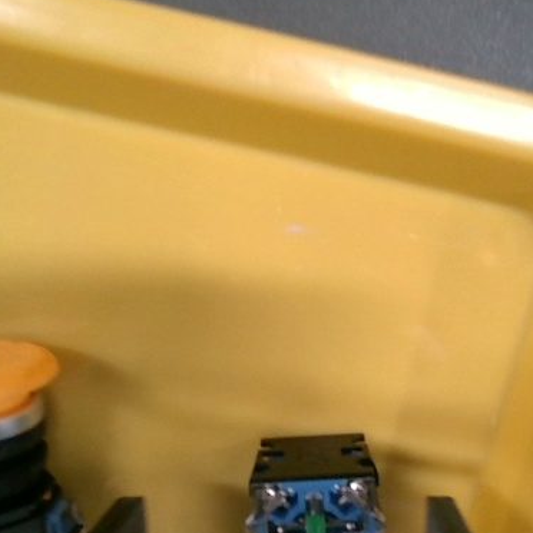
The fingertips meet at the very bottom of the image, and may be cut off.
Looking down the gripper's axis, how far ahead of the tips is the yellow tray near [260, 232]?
0.3 in
